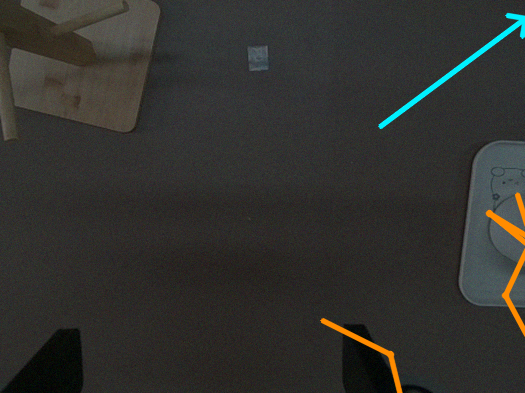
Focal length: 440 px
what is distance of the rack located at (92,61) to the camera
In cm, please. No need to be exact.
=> 53 cm
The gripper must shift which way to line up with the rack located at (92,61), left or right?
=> left
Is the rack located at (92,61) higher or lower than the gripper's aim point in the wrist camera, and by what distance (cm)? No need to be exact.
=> 16 cm up
